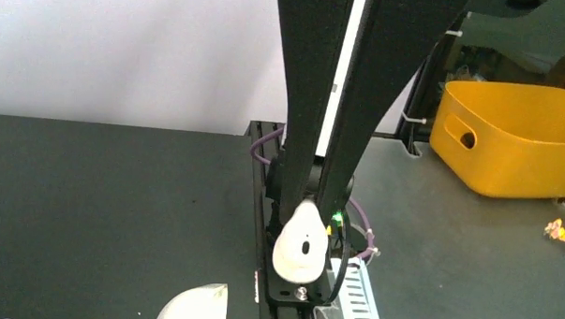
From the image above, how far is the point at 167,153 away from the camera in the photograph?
640 millimetres

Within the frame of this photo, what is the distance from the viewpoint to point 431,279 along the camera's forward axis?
50.7cm

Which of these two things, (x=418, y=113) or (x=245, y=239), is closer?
(x=245, y=239)

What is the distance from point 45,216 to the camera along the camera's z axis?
48.0 centimetres

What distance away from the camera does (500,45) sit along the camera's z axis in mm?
2856

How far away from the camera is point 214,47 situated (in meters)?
0.694

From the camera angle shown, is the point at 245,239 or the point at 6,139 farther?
the point at 6,139

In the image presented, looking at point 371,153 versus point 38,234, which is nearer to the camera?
point 38,234

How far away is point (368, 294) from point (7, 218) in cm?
44.2

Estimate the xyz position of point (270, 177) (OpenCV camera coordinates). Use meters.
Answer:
(-0.014, 0.020, 0.448)

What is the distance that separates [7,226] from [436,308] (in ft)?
1.672

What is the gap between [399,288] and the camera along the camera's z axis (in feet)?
1.595

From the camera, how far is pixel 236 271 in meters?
0.464

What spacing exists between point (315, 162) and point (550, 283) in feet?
1.843

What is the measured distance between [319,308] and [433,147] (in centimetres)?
44.5

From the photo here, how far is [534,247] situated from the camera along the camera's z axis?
1.945 ft

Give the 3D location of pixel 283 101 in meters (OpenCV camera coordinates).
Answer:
(0.001, -0.106, 0.762)

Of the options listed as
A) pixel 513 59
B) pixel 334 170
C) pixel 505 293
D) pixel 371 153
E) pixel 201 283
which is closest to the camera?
pixel 334 170

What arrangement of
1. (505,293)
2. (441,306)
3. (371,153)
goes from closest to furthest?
(441,306) < (505,293) < (371,153)

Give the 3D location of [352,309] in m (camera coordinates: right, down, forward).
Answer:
(0.078, 0.168, 0.453)

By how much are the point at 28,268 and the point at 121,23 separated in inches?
16.43

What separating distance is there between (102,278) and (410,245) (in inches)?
15.28

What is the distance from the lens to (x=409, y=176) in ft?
2.289
